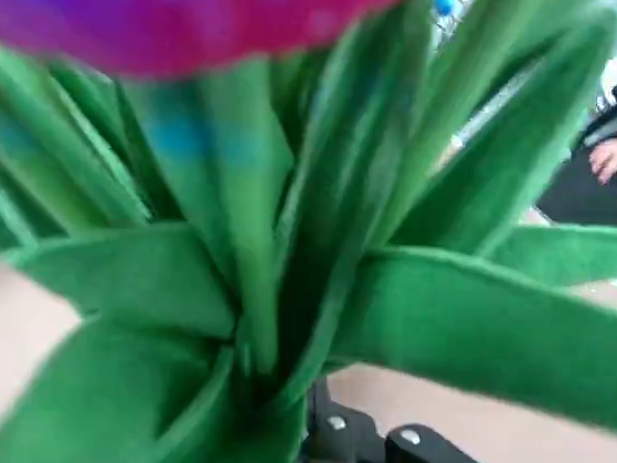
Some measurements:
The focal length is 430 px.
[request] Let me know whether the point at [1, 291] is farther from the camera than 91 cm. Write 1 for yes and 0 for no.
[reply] 0
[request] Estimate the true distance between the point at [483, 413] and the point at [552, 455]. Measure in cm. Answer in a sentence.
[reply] The point at [483, 413] and the point at [552, 455] sit about 9.4 cm from each other.
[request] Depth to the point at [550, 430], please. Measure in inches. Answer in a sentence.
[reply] The point at [550, 430] sits 20.7 in from the camera.
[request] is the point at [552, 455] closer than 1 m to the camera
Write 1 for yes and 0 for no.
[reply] 1
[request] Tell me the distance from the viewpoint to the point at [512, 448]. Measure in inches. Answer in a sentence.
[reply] The range from the camera to the point at [512, 448] is 20.2 in.
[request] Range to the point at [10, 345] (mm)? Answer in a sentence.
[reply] In this image, the depth of the point at [10, 345] is roughly 481 mm.
